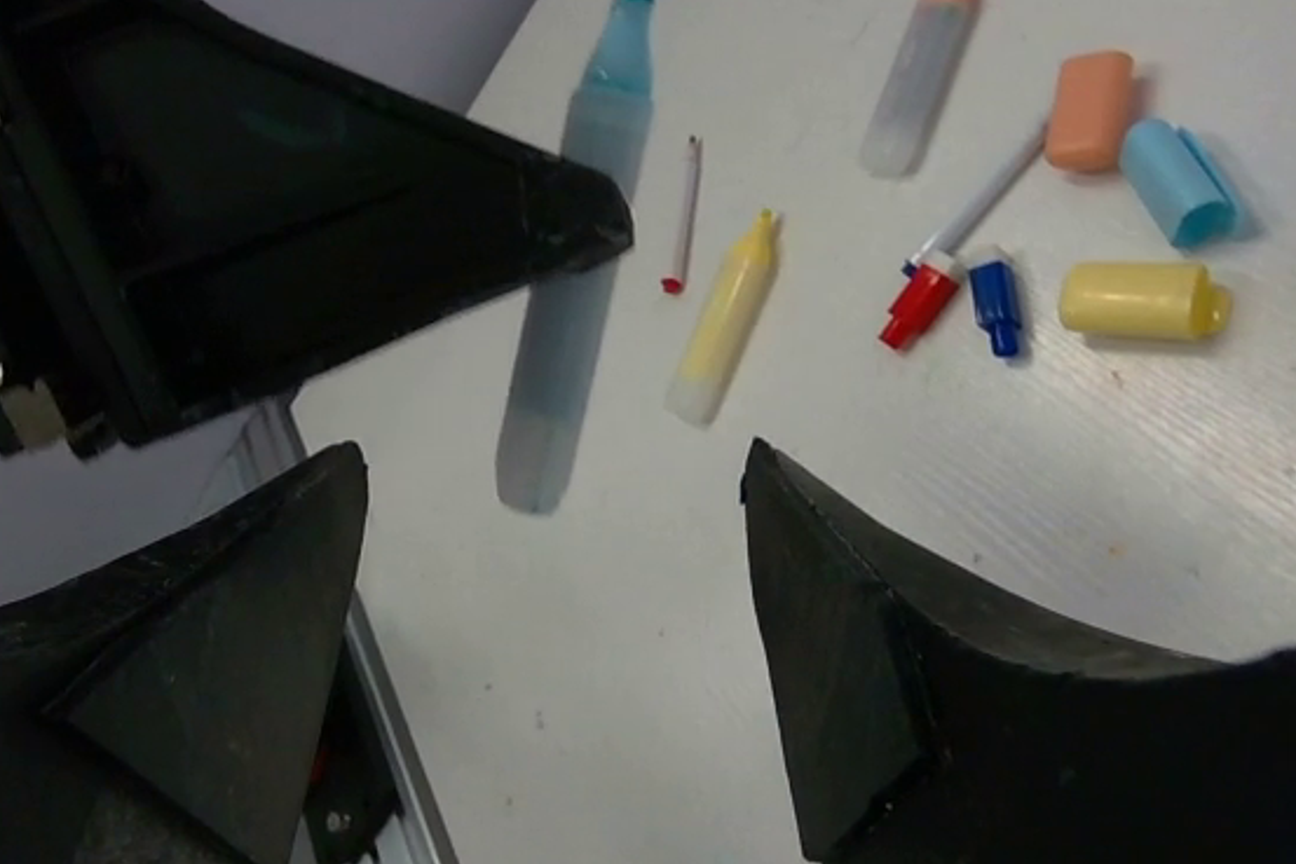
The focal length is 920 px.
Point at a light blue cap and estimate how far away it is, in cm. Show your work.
Position in the image: (1165, 165)
Endpoints: (1138, 122), (1218, 238)
Size in the image = √((1218 − 1138)² + (238 − 122)²) = 141 px
Physical size ≈ 4.5 cm
Depth = focal length × physical size ÷ size in the image = 920 × 4.5 ÷ 141 = 29.4 cm
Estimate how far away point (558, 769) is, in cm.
42.1
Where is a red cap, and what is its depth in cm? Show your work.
Position in the image: (931, 286)
Endpoints: (892, 348), (949, 257)
Size in the image = √((949 − 892)² + (348 − 257)²) = 107 px
Physical size ≈ 4.0 cm
Depth = focal length × physical size ÷ size in the image = 920 × 4.0 ÷ 107 = 34.4 cm
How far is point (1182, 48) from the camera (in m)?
0.317
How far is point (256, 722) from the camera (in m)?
0.101
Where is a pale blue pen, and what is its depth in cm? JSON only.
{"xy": [608, 118], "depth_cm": 15.8}
